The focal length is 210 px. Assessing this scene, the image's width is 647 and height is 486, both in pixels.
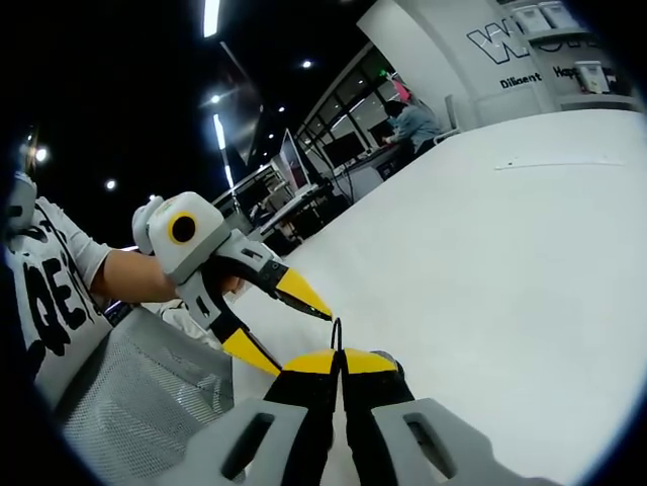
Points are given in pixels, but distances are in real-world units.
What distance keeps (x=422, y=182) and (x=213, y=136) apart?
11.795ft

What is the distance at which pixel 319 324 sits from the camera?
250mm

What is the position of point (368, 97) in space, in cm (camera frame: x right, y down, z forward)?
(60.6, -261.7, 301.2)

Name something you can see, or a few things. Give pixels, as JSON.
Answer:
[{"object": "ring", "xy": [337, 333]}]

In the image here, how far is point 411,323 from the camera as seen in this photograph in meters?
0.17

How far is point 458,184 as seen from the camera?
0.35 m

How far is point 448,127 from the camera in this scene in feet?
5.62

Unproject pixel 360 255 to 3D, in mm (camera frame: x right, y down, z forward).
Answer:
(44, 12, 350)

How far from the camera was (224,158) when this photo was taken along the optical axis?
344.9 cm

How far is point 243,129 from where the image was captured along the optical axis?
2.354 ft

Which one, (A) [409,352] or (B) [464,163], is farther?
(B) [464,163]

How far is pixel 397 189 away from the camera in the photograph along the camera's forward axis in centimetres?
55.9

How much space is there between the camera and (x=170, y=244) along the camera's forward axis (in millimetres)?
137

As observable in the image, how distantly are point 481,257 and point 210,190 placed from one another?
534.8 centimetres

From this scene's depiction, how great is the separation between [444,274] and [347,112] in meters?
4.27

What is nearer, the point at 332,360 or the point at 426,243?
the point at 332,360

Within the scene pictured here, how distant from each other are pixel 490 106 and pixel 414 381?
126.0 centimetres

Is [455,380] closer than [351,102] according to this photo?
Yes
